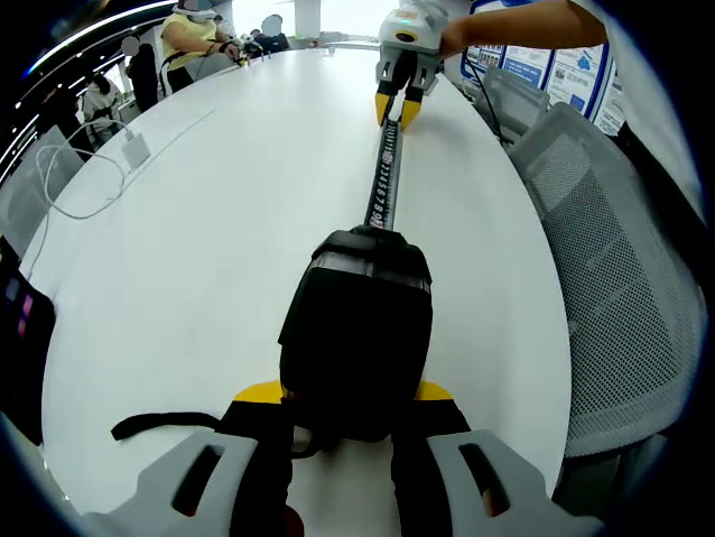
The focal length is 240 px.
Question: Could you check which is nearer to the camera, the spot at (235, 382) or the spot at (539, 167)?
Answer: The spot at (235, 382)

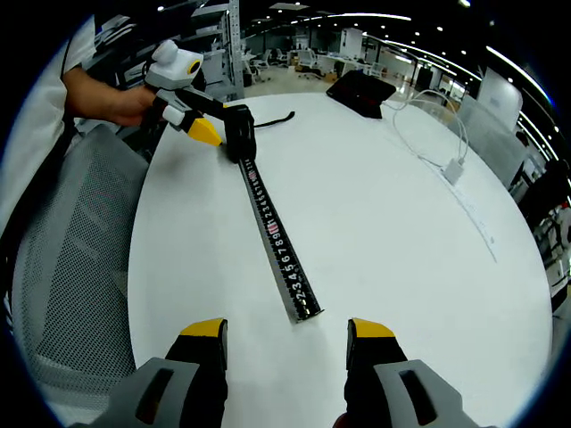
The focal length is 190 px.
Question: Could you check which is nearer to the camera, the spot at (401, 121) or the spot at (159, 308)?
Answer: The spot at (159, 308)

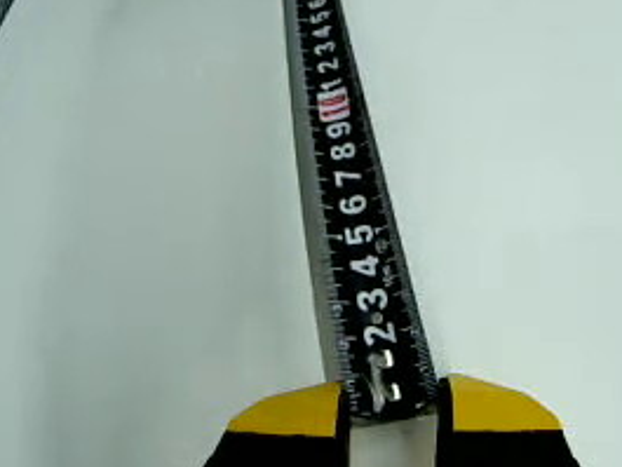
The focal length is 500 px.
Question: Could you check which is nearer to the camera, the spot at (242, 3) or the spot at (519, 43)?
Answer: The spot at (519, 43)

